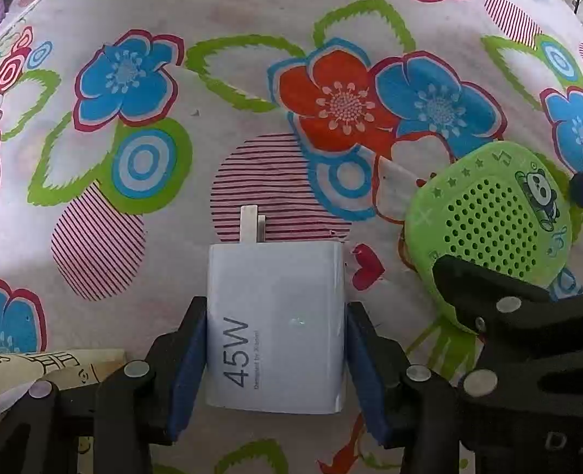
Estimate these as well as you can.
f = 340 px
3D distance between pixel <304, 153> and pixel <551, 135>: 14.6 centimetres.
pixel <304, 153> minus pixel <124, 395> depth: 7.8 centimetres.
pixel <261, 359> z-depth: 10.0 centimetres.
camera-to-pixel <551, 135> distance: 14.3 centimetres.
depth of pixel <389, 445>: 6.6 centimetres.
